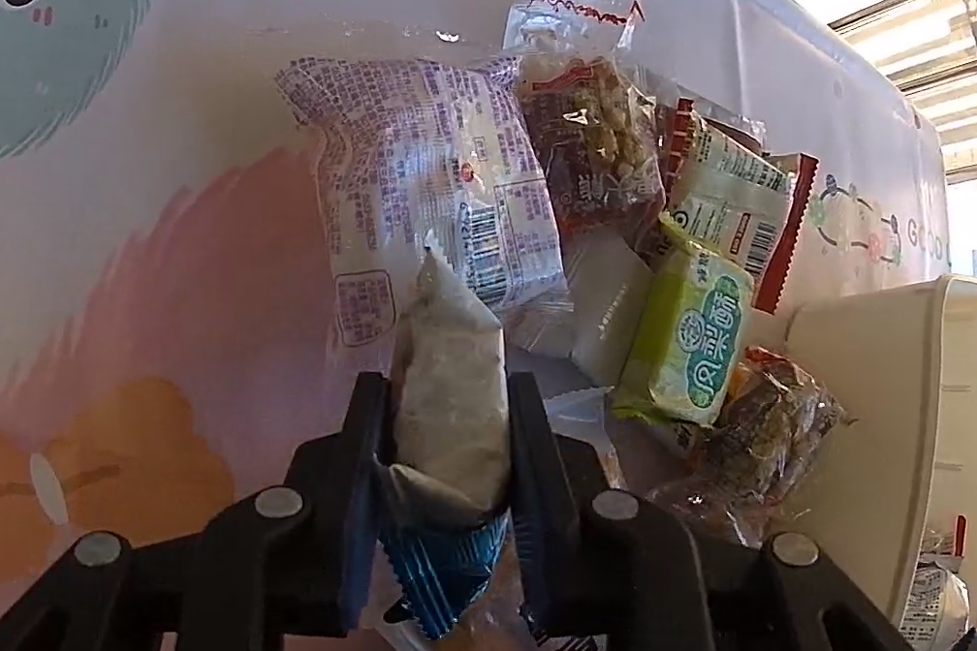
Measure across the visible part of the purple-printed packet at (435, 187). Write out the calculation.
Physical size ≈ 6.1 cm
Opposite edges: (321, 215), (537, 163)
Size in pixels = √((537 − 321)² + (215 − 163)²) = 222 px
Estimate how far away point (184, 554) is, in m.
0.073
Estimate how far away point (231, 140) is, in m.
0.167
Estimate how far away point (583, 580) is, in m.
0.069
